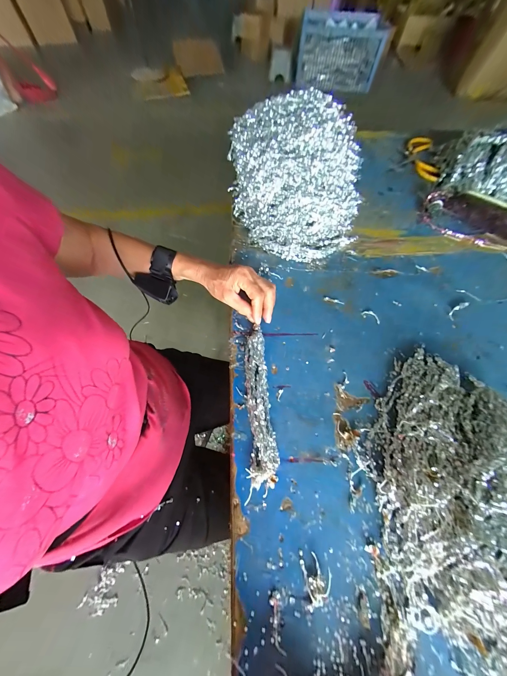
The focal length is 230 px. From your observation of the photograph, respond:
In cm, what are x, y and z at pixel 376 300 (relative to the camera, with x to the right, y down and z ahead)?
(21.5, -6.6, 40.3)

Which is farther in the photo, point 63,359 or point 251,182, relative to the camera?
point 251,182

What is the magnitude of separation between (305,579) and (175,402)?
0.282 m

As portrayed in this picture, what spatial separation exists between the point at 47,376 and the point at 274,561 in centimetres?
28.5

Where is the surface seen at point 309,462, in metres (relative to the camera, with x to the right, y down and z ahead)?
(0.071, 0.156, 0.290)

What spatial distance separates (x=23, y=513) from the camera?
0.167 metres

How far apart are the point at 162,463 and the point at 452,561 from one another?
340mm

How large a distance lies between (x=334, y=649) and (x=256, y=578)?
8.9 centimetres

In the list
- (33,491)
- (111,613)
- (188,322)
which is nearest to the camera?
(33,491)

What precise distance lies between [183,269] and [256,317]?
0.139m

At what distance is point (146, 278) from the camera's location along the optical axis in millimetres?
387

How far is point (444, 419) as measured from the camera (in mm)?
282

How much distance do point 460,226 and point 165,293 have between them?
0.613 m

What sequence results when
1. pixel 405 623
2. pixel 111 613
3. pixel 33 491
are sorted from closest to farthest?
pixel 33 491 → pixel 405 623 → pixel 111 613

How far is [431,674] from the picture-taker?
211 mm

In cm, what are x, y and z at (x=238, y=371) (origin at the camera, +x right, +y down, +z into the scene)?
(-2.2, 5.0, 33.9)

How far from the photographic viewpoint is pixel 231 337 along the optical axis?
1.186 feet

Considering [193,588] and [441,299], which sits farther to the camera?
[193,588]

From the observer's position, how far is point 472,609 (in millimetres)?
206

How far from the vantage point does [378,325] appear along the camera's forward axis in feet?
1.257

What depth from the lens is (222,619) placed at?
2.339 ft

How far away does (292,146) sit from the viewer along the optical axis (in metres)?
0.372

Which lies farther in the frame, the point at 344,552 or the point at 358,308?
the point at 358,308
